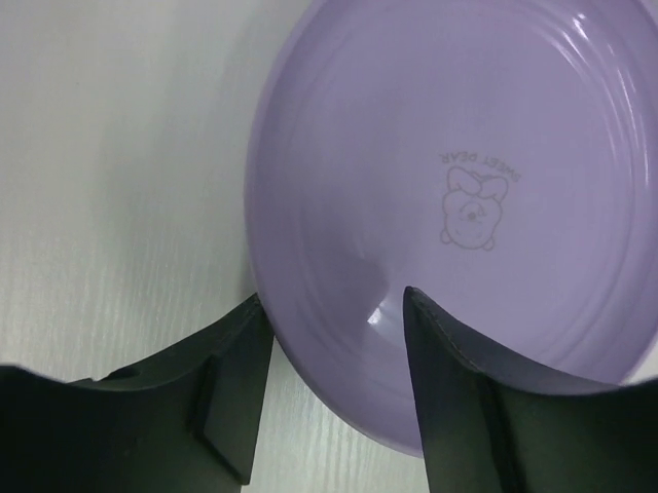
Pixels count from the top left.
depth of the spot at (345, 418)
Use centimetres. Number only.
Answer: 14.3
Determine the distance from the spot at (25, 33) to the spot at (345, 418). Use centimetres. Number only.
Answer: 16.2
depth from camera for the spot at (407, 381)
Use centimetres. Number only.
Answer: 15.9
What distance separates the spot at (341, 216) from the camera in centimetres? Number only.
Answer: 14.6
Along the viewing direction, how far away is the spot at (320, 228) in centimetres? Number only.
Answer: 14.4
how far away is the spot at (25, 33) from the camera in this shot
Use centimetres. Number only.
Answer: 12.2
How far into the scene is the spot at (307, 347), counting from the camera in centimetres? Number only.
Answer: 14.4
